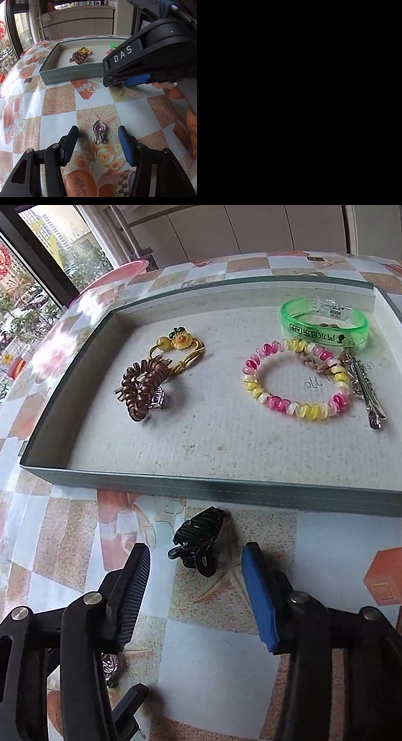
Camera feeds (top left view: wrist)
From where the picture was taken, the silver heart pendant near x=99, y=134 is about 4.6 inches away.
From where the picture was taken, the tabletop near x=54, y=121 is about 5.2 inches away.
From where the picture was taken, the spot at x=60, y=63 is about 9.4 inches away.
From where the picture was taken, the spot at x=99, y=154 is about 4.1 inches away.
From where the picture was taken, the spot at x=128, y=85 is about 6.8 inches away.
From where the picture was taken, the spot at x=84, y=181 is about 3.1 inches away.
